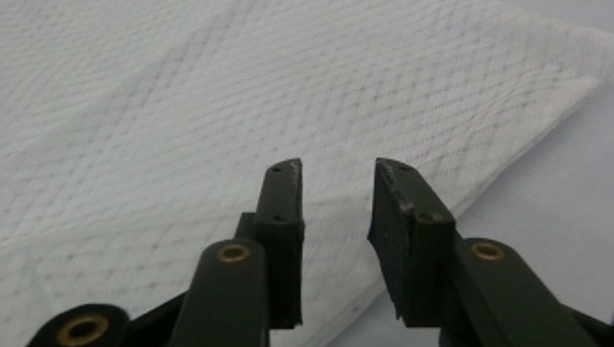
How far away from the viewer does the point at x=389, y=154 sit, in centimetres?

That's 13.2 cm.

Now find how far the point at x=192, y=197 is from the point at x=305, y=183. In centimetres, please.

~3.8 cm

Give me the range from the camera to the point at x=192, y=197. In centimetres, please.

Around 13.2 cm.

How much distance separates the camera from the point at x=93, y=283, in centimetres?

Somewhere near 11.8 cm.

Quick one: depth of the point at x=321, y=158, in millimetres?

Around 140 mm.

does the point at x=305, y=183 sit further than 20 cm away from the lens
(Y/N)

N.

